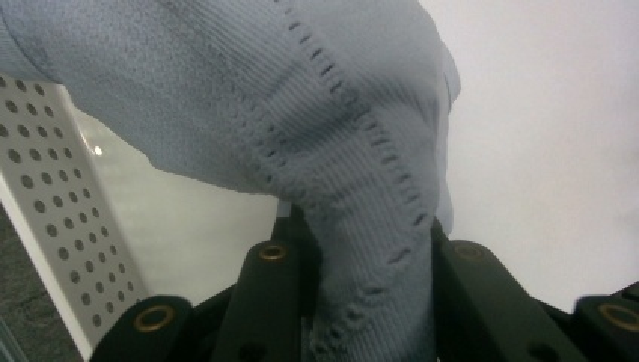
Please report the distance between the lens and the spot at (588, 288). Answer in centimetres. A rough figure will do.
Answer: Estimated at 37 centimetres.
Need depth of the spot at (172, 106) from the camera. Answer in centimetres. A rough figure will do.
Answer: 8 centimetres, roughly.
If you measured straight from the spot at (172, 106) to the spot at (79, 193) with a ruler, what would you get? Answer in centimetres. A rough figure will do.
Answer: It's about 19 centimetres.
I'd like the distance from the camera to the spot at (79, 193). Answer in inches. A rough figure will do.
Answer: About 9 inches.
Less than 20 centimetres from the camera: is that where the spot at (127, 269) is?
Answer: nope
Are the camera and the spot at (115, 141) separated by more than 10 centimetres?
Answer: yep
